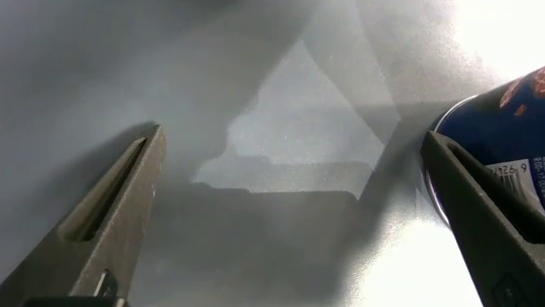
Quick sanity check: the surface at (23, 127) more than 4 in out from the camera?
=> yes
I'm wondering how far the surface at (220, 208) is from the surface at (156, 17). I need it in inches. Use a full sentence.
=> A string stretched from the surface at (156, 17) to the surface at (220, 208) would measure 3.1 in.
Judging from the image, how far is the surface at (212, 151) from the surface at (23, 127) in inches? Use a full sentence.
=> The surface at (212, 151) and the surface at (23, 127) sit about 2.7 in from each other.
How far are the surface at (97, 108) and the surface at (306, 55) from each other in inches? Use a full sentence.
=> The segment joining the surface at (97, 108) and the surface at (306, 55) has a length of 3.3 in.
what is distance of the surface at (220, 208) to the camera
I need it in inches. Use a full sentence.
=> From the lens, the surface at (220, 208) is about 4.8 in away.
